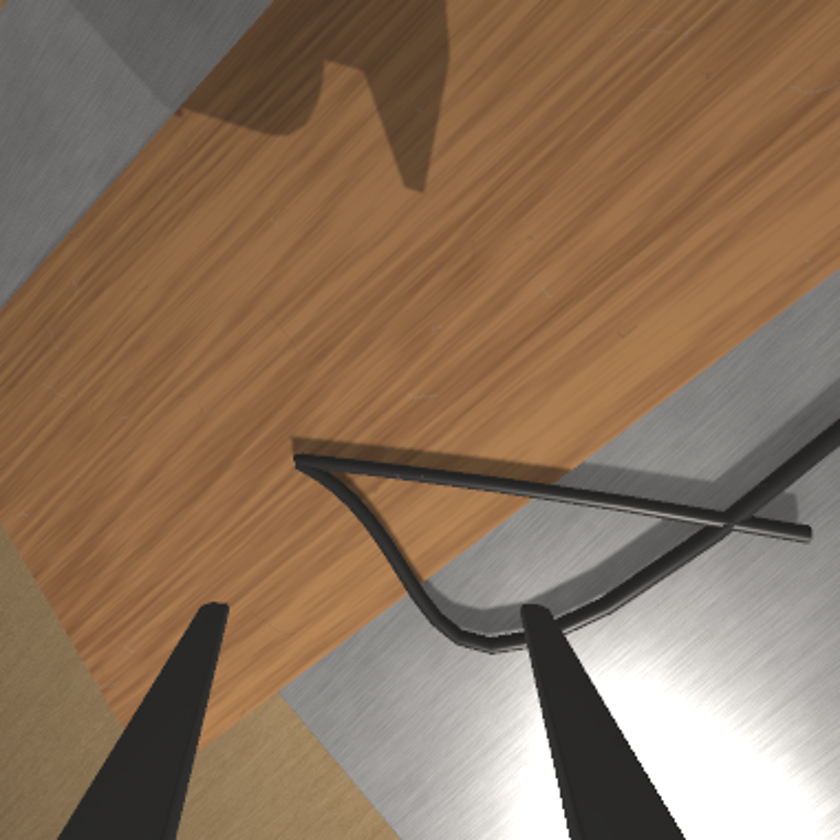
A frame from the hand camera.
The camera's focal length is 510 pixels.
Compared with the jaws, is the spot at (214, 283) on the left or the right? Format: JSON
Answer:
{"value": "left"}
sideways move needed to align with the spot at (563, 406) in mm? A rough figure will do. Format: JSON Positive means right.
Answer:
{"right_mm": 73}
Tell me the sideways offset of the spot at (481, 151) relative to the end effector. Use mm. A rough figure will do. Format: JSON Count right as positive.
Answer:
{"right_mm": 43}
